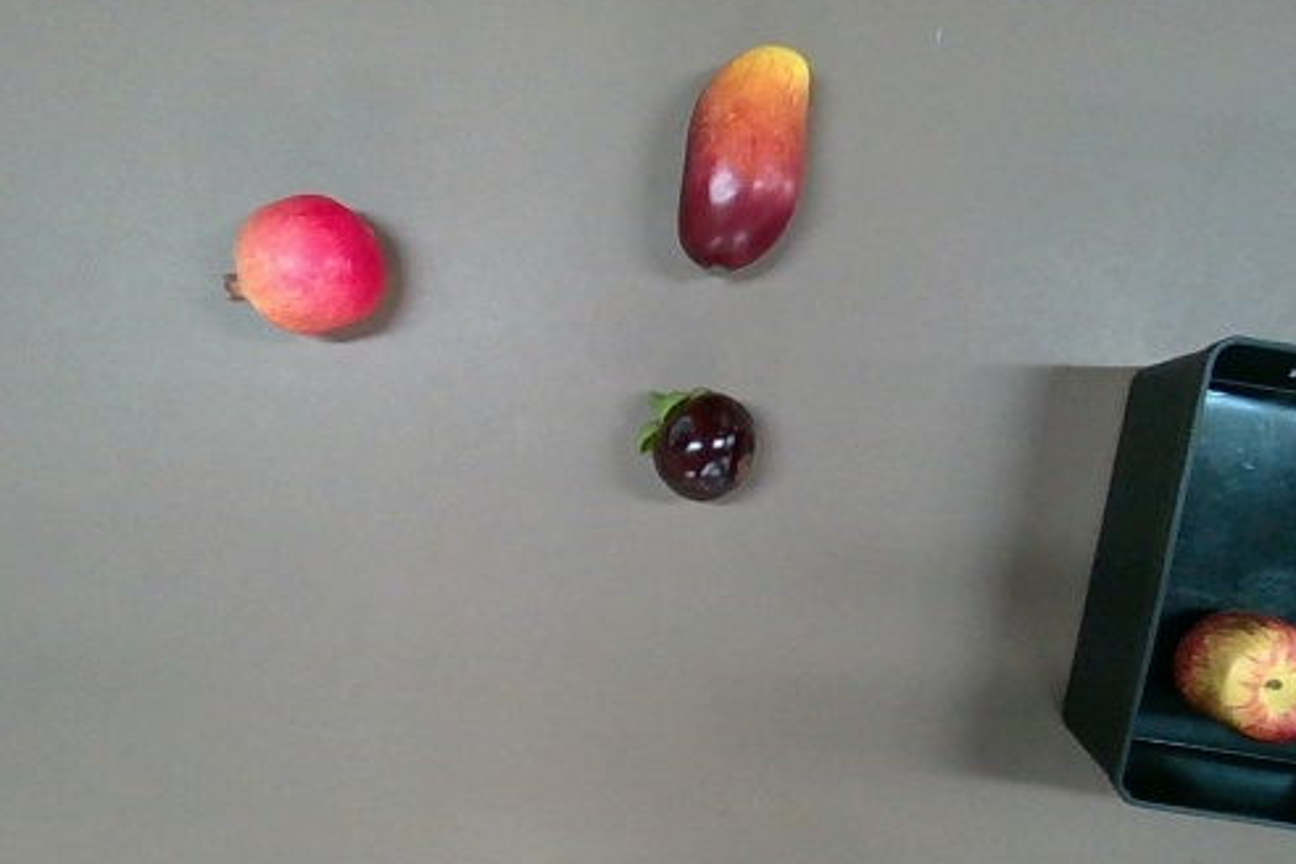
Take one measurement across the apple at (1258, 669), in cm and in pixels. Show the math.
Actual span ≈ 6.5 cm
Endpoints: (1229, 728), (1282, 622)
Span in the image = √((1282 - 1229)² + (728 - 622)²) = 119 px
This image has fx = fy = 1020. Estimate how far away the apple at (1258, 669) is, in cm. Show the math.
Distance = focal length × actual span / span in the image = 1020 × 6.5 / 119 = 55.7 cm
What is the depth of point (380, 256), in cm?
56.8
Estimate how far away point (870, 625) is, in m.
0.620
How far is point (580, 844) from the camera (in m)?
0.644
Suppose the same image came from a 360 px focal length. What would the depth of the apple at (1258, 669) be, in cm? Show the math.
Distance = focal length × actual span / span in the image = 360 × 6.5 / 119 = 19.7 cm
